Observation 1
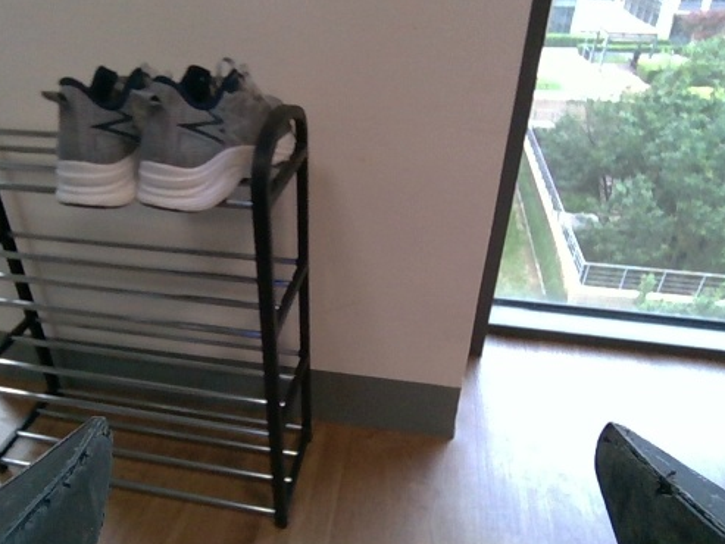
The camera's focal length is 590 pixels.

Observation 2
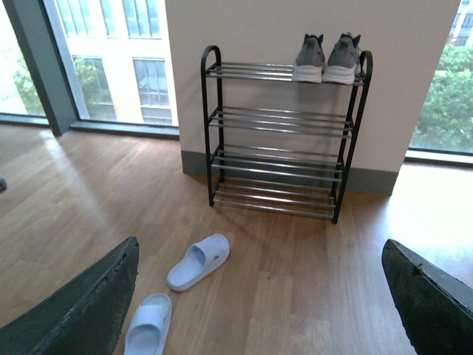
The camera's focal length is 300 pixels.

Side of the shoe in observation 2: right.
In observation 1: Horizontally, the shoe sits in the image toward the left.
